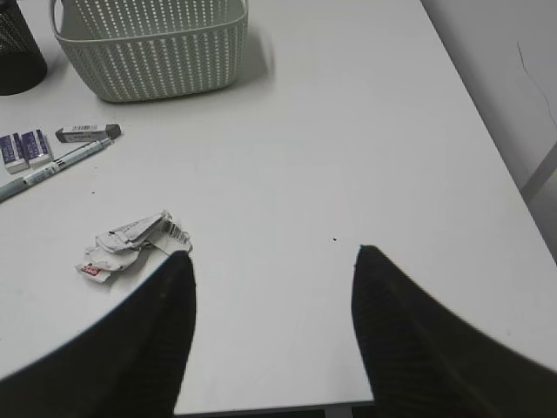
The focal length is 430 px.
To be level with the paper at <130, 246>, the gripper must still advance 0.21 meters.
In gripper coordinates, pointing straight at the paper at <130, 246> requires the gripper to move down.
